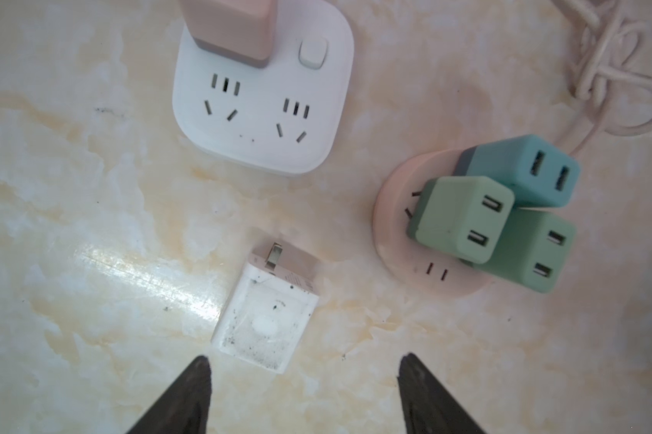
Q1. When the gripper slides sideways to push the plug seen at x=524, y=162, which side of the gripper trails, right or left, from the camera's view?
A1. left

Q2. If this camera image were flipped horizontally twice, which side of the plug would the white square power strip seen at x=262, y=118 be on: right or left?
A2. left

